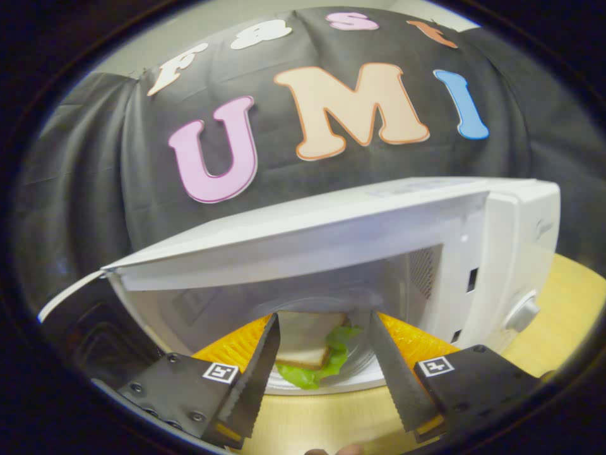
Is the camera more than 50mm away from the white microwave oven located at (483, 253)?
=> Yes
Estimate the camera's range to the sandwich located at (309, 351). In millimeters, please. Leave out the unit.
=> 187
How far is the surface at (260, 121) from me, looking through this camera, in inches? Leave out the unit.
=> 17.7
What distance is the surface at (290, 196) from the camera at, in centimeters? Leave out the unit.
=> 48.6
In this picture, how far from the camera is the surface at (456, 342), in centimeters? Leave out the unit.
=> 12.4
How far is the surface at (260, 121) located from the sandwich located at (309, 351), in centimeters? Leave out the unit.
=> 54.5
